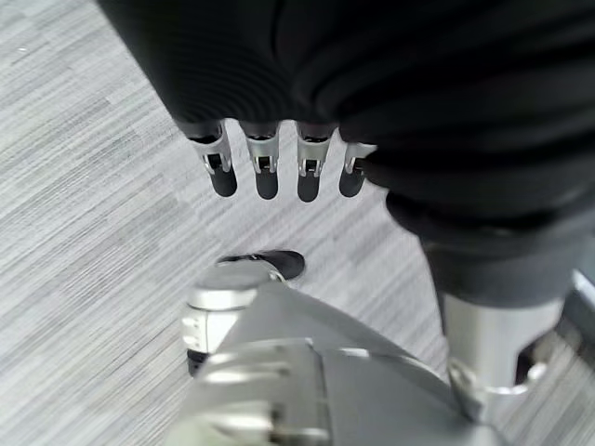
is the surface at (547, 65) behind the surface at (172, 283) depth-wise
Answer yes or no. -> No.
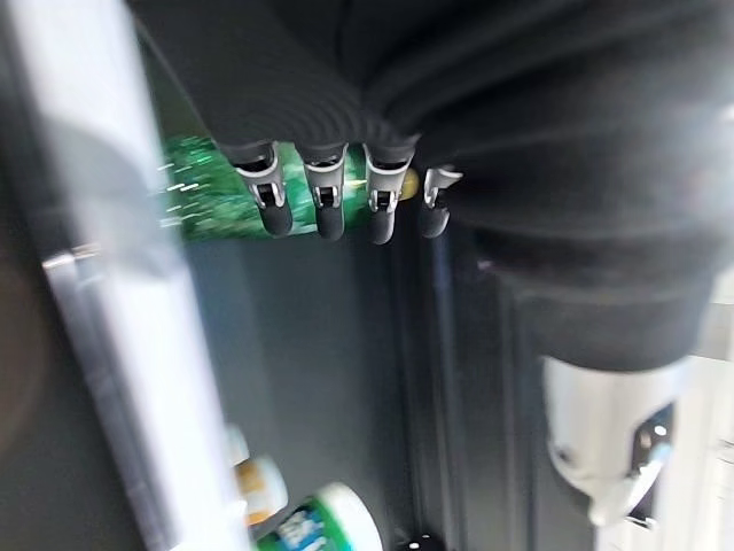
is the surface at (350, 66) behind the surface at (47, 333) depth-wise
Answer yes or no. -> No.
